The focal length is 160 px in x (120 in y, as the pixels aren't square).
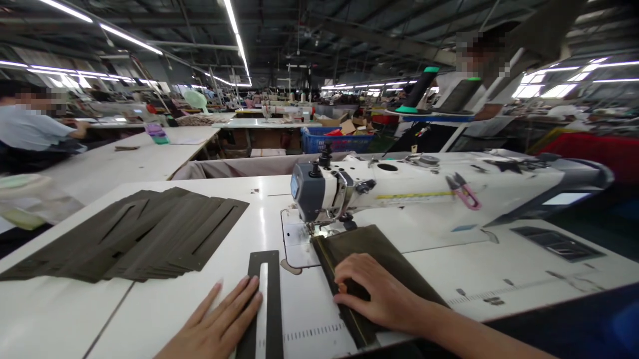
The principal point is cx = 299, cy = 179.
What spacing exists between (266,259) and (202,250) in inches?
5.07

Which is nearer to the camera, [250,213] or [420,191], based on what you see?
[420,191]

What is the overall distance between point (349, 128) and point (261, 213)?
4.714 ft

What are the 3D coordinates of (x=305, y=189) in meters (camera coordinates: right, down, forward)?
(0.008, 0.017, 0.207)

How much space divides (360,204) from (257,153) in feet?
4.879

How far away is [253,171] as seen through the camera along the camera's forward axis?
36.98 inches

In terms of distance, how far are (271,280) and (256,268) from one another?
0.038 m

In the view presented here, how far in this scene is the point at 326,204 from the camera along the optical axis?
23.0cm

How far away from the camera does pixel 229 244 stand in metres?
0.324

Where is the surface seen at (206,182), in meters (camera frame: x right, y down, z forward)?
(-0.341, 0.012, 0.569)

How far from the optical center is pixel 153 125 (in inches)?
39.72

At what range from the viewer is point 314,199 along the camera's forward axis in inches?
8.65

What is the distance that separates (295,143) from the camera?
2.238 meters

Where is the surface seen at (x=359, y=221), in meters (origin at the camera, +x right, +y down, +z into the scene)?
(0.154, 0.143, 0.401)

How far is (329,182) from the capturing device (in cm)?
20.6

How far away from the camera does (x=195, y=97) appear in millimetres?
2209

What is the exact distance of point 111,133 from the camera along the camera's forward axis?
4.988 ft

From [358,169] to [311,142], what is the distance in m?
1.283

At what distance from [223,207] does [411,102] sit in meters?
0.639
